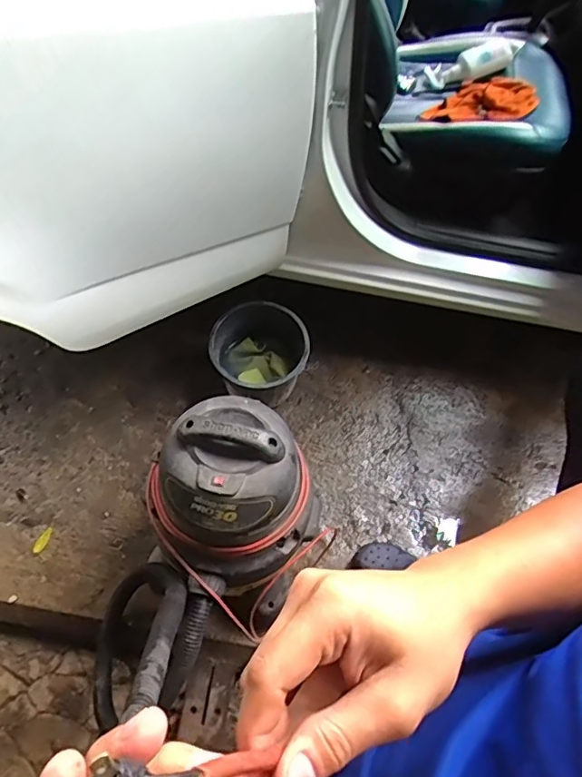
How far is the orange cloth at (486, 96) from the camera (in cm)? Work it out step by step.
Endpoints: (421, 113), (536, 109)
Real span ≈ 31.0 cm
Span in the image = √((536 − 421)² + (113 − 109)²) = 115 px
Focal length ≈ 520 px
Depth = focal length × real span / span in the image = 520 × 31.0 / 115 = 140.2 cm
